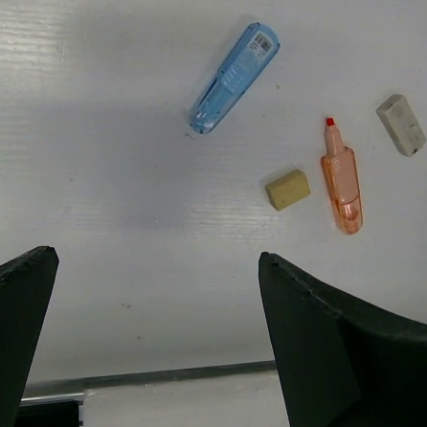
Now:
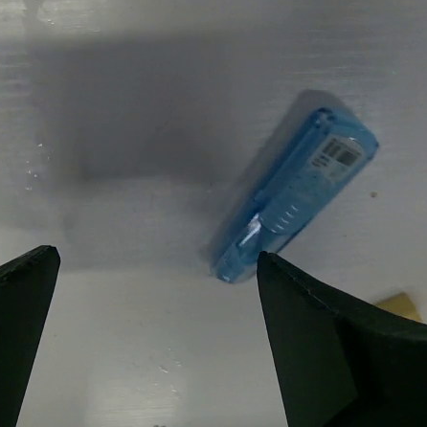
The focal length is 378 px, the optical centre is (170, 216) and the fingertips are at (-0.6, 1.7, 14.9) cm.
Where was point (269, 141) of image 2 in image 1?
[222, 47]
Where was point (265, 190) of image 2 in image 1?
[224, 65]
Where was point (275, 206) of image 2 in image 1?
[229, 72]
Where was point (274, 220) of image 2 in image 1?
[229, 82]
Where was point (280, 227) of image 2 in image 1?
[232, 87]
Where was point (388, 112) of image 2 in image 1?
[286, 28]
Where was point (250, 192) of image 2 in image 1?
[214, 72]
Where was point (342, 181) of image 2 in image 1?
[263, 62]
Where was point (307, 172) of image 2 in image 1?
[247, 51]
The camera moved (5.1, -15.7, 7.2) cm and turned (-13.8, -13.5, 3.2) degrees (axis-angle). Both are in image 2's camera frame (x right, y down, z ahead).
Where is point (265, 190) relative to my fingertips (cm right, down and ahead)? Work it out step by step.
Same point in image 1: (224, 65)
Lens distortion: small
Without the rotation = (224, 65) rotated by (13.8, 13.5, -3.2) degrees = (322, -77)
Shift in y = -77 − 190 = -267 px
Pixels from centre = -77 − 216 = -293 px
Depth = (focal length × move down − pixels from centre × move ahead) ÷ shift = (378 × (-15.7) − (-293) × 7.2) ÷ (-267) = (-5934.6 − (-2109.6)) ÷ (-267) = -3825 ÷ (-267) = 14.3 cm
Right of the camera = (x − centre x) × depth ÷ focal length = (265 − 170) × 14.3 ÷ 378 = 3.6 cm
Down from the camera = (y − centre y) × depth ÷ focal length = (190 − 216) × 14.3 ÷ 378 = -1.0 cm
Offset = (right, down, depth) − fingertips = (3.6, -1.0, 14.3) − (-0.6, 1.7, 14.9) = (4.2, -2.7, -0.6) cm
Between the fingers? no
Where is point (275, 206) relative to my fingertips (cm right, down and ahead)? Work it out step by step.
Same point in image 1: (229, 72)
Lens distortion: small
Without the rotation = (229, 72) rotated by (13.8, 13.5, -3.2) degrees = (329, -68)
Shift in y = -68 − 206 = -274 px
Pixels from centre = -68 − 216 = -284 px
Depth = (focal length × move down − pixels from centre × move ahead) ÷ shift = (378 × (-15.7) − (-284) × 7.2) ÷ (-274) = (-5934.6 − (-2044.8)) ÷ (-274) = -3889.8 ÷ (-274) = 14.2 cm
Right of the camera = (x − centre x) × depth ÷ focal length = (275 − 170) × 14.2 ÷ 378 = 3.9 cm
Down from the camera = (y − centre y) × depth ÷ focal length = (206 − 216) × 14.2 ÷ 378 = -0.4 cm
Offset = (right, down, depth) − fingertips = (3.9, -0.4, 14.2) − (-0.6, 1.7, 14.9) = (4.5, -2.1, -0.7) cm
Between the fingers? no
